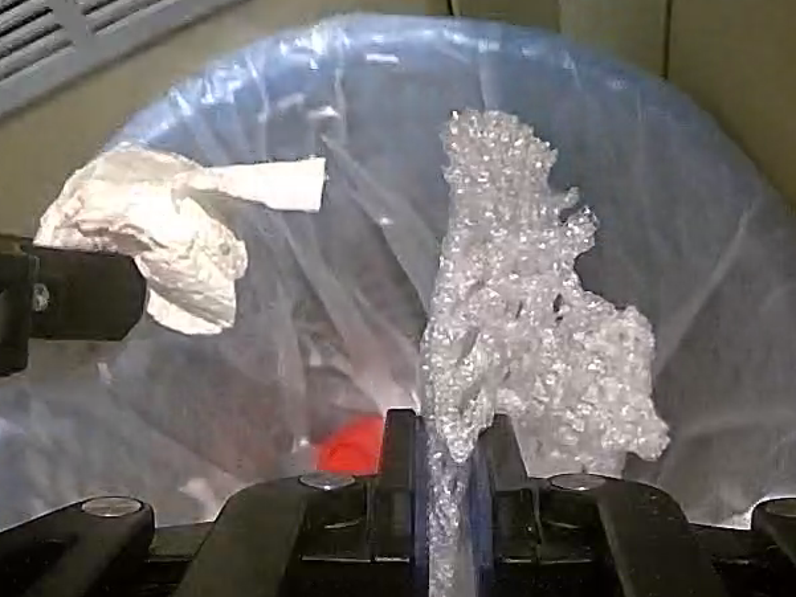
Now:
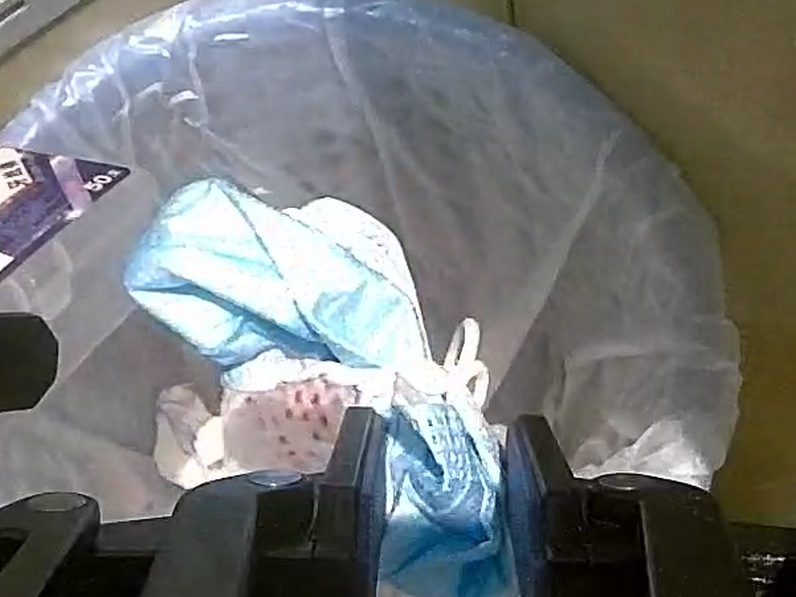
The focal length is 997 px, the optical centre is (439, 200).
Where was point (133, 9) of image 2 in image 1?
[285, 17]
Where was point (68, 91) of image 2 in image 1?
[208, 89]
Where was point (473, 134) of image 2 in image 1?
[610, 189]
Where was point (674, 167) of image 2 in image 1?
out of view
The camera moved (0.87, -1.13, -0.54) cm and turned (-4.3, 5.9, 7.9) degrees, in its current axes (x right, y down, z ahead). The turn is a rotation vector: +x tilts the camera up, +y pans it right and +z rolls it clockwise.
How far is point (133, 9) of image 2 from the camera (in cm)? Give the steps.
Match in image 1: (285, 17)
Lens distortion: too large to triangulate
Depth ≈ 31.1 cm
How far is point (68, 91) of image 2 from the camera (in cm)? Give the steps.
Match in image 1: (208, 89)
Lens distortion: too large to triangulate
Depth ≈ 30.7 cm
